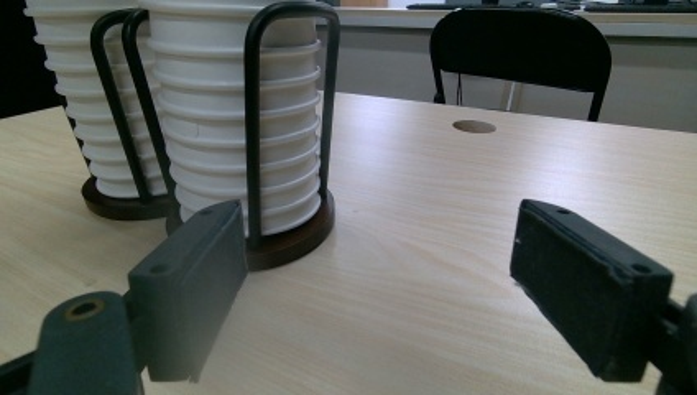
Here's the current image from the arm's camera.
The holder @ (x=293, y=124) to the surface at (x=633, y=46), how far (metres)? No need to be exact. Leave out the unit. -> 1.51
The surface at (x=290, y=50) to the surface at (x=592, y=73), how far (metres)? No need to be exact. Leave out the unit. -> 0.85
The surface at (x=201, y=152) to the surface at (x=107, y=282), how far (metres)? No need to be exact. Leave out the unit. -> 0.09
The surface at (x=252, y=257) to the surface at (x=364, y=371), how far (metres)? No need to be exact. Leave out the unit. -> 0.09
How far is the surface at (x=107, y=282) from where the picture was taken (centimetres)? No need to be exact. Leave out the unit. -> 19
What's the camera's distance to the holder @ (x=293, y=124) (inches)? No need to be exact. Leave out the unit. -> 7
